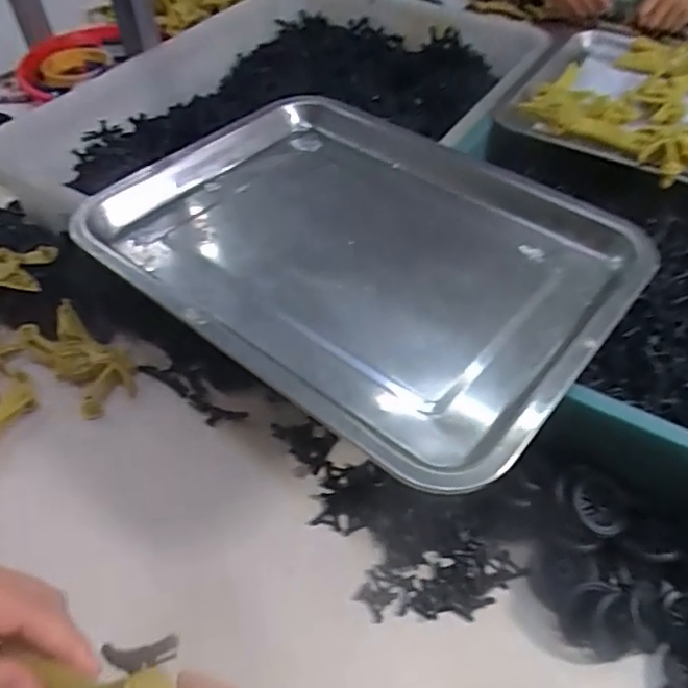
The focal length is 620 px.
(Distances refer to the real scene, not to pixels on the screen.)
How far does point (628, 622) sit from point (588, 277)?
0.215m

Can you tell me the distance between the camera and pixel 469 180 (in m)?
0.487

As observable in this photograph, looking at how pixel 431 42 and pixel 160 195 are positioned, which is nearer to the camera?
pixel 160 195

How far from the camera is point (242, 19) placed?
72.8 centimetres

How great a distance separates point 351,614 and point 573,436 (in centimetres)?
17.1

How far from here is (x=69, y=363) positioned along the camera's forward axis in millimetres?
482

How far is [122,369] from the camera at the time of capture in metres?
0.486

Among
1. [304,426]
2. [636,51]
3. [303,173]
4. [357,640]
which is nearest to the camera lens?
[357,640]

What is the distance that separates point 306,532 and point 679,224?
0.388 metres

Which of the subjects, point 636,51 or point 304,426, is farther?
point 636,51

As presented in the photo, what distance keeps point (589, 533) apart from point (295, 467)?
19.9cm

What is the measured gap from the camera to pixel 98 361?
0.482 m

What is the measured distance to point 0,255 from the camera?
20.84 inches

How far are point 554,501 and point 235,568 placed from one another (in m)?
0.209

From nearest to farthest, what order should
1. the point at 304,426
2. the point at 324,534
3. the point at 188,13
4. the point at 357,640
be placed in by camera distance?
the point at 357,640 < the point at 324,534 < the point at 304,426 < the point at 188,13

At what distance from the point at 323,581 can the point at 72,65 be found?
723 mm

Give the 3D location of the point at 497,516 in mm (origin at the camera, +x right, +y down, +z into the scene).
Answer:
(99, 111, 392)

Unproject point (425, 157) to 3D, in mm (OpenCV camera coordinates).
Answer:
(68, -153, 504)

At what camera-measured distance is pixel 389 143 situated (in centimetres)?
52.2

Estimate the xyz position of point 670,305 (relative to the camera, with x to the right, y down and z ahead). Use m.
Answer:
(0.259, -0.030, 0.477)

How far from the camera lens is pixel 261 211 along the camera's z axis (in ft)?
1.572

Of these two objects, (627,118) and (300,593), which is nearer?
(300,593)

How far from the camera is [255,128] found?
1.708ft
